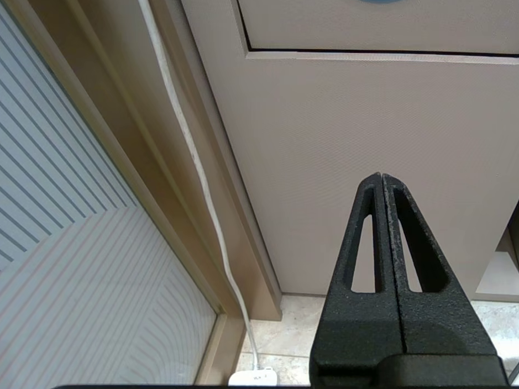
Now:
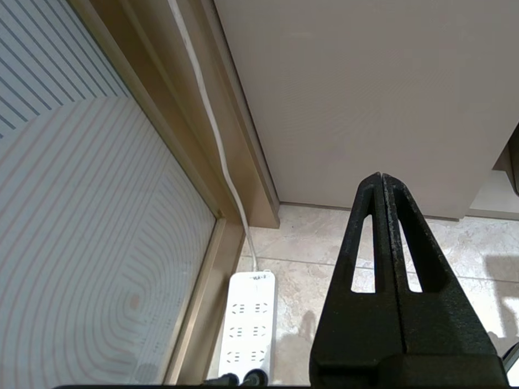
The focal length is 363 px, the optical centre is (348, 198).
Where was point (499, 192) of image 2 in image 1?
[504, 274]
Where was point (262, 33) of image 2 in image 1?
[266, 141]
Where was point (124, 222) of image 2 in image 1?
[123, 329]
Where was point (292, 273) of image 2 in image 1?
[295, 370]
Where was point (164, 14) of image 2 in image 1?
[176, 131]
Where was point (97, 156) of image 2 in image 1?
[102, 265]
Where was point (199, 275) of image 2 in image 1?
[196, 377]
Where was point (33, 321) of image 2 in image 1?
out of view
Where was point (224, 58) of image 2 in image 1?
[229, 164]
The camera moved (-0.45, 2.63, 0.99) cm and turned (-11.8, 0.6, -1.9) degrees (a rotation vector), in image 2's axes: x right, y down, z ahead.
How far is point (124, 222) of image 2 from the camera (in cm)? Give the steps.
In image 1: (123, 329)
Lens distortion: small
Without the rotation = (123, 329) rotated by (11.8, -0.6, 1.9) degrees = (126, 243)
Disparity in y = 243 - 222 = 21 px
Pixels from centre = 243 - 198 = 45 px
Depth = (focal length * move down - pixels from centre * move ahead) / disparity = (363 * 2.63 - 45 * 0.99) / 21 = (954.69 - 44.55) / 21 = 910.14 / 21 = 43.3 cm
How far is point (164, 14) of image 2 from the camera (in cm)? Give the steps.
In image 1: (176, 131)
Lens distortion: small
Without the rotation = (176, 131) rotated by (11.8, -0.6, 1.9) degrees = (164, 43)
Disparity in y = 43 - 14 = 29 px
Pixels from centre = 43 - 198 = -155 px
Depth = (focal length * move down - pixels from centre * move ahead) / disparity = (363 * 2.63 - (-155) * 0.99) / 29 = (954.69 - (-153.45)) / 29 = 1108.14 / 29 = 38.2 cm
